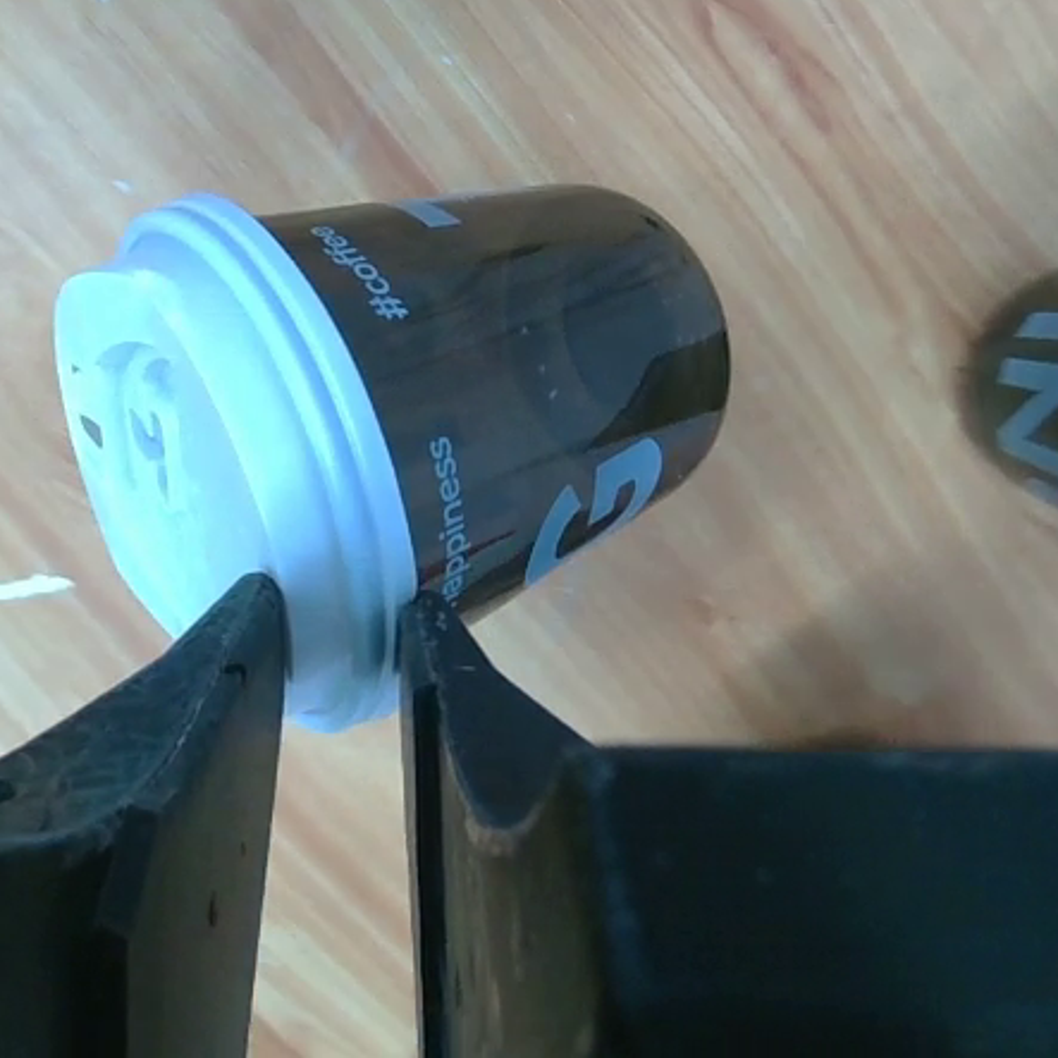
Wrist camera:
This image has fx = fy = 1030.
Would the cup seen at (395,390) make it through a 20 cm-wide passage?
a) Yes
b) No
a) Yes
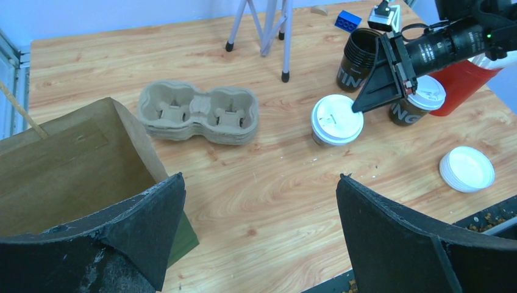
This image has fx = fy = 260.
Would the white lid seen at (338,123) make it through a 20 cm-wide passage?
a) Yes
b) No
a) Yes
